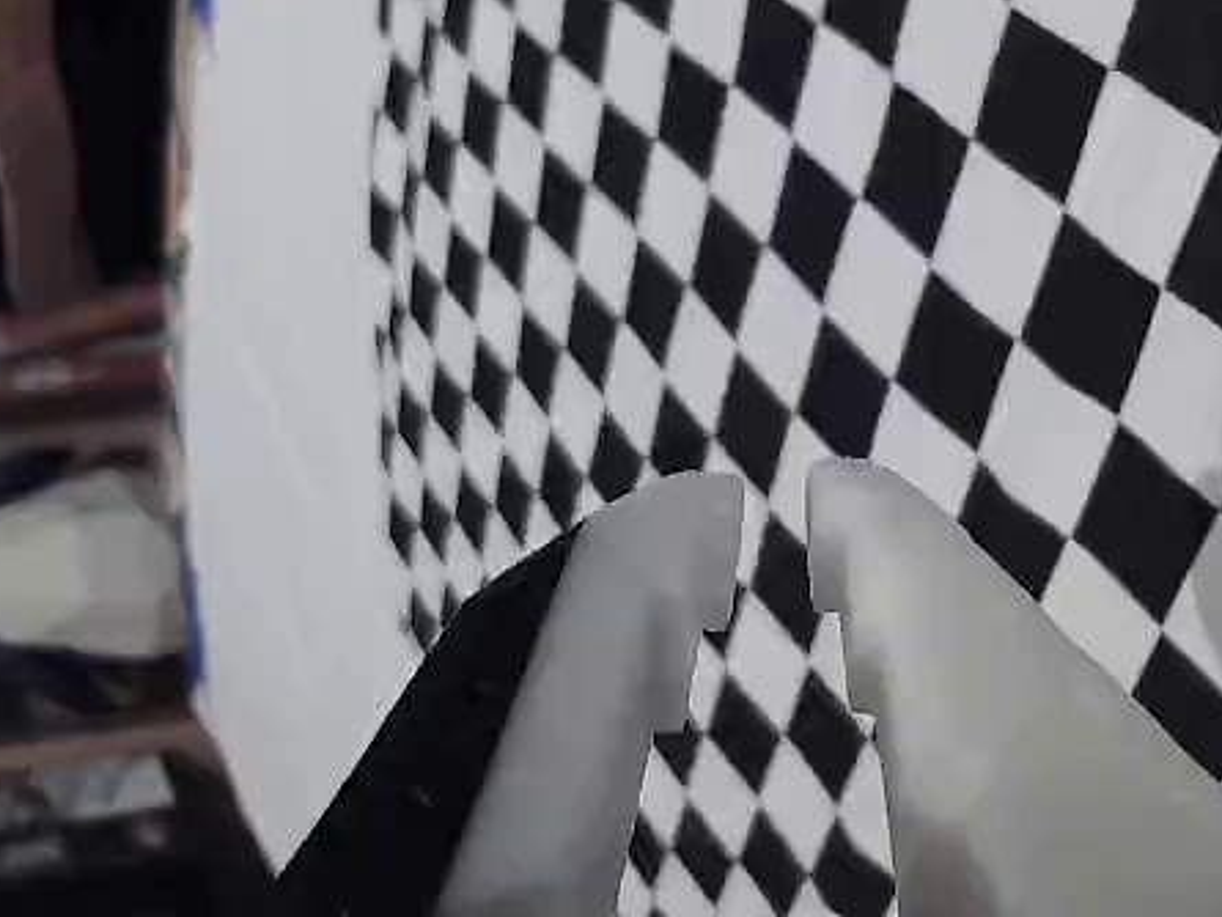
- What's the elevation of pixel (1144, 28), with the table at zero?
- 0.0 centimeters
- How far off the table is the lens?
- 13.5 centimeters
